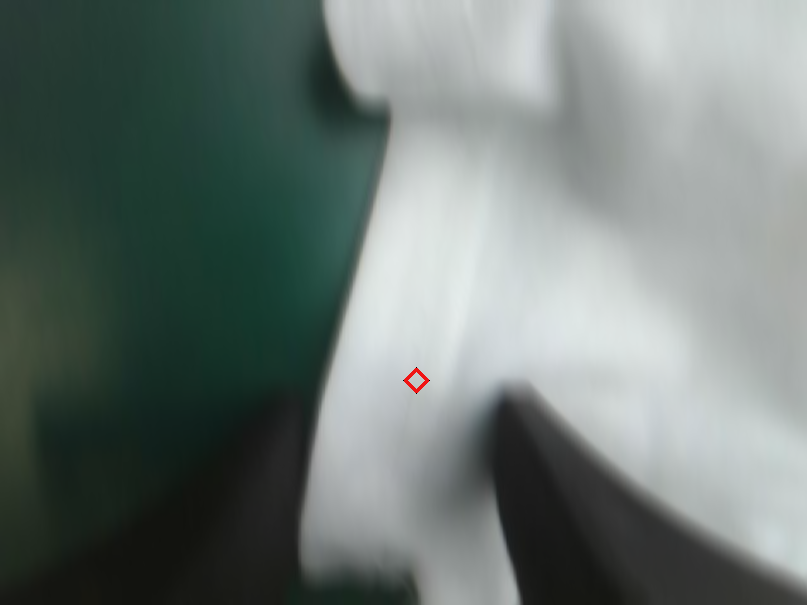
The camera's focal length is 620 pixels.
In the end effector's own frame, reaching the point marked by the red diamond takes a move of 0.1 inches to the right, 0.5 inches up and 0.0 inches back.
